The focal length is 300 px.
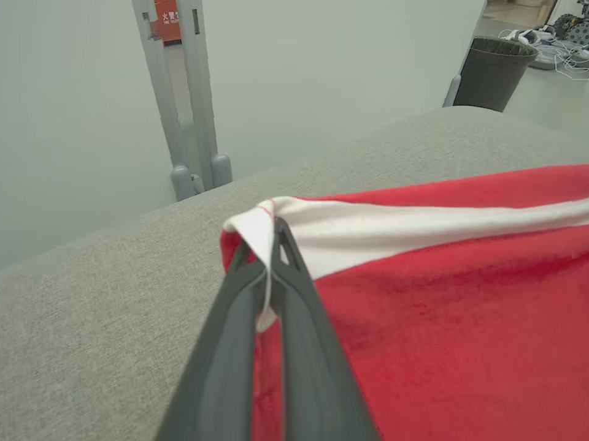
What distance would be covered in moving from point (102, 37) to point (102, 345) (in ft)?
1.32

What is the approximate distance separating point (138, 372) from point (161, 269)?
0.279 ft

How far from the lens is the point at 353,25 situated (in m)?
0.61

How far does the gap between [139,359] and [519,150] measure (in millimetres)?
537

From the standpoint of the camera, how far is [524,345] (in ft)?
0.65

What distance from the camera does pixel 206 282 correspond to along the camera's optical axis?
0.770ft

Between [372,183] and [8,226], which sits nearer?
[372,183]

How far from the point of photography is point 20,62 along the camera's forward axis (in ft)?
1.05

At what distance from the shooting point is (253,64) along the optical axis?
52.1cm

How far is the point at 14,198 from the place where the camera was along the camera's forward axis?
39.7 cm

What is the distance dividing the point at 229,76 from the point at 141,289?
418 millimetres

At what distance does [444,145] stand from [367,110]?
0.37 m

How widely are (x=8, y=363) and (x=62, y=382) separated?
0.05m

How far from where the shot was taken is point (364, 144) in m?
0.45

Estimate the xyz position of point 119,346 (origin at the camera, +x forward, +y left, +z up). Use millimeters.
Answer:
(189, 117, -85)

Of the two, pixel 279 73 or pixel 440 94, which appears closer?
pixel 279 73

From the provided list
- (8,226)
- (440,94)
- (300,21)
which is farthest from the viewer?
(440,94)

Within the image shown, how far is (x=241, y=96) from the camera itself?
542 millimetres

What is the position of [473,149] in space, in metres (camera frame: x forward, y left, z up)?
(0.447, -0.251, 0.101)

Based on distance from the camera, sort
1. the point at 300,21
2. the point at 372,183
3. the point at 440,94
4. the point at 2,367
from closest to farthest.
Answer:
the point at 2,367
the point at 372,183
the point at 300,21
the point at 440,94

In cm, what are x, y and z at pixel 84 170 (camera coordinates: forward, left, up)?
(44.0, 33.9, 8.1)

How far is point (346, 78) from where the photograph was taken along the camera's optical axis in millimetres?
676

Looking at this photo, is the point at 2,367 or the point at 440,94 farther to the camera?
the point at 440,94
